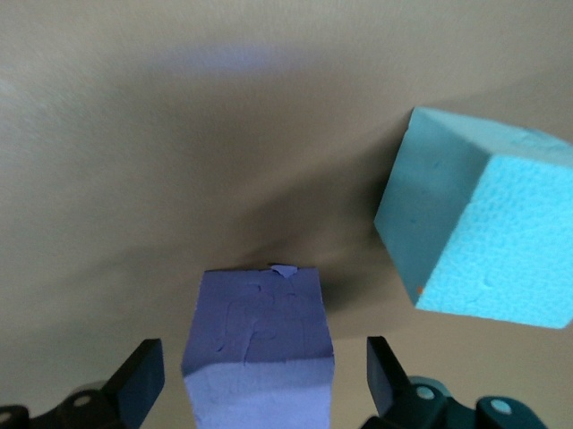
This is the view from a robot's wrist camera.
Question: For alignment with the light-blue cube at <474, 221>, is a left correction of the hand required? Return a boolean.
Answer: false

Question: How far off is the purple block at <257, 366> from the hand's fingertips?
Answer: approximately 2.5 cm

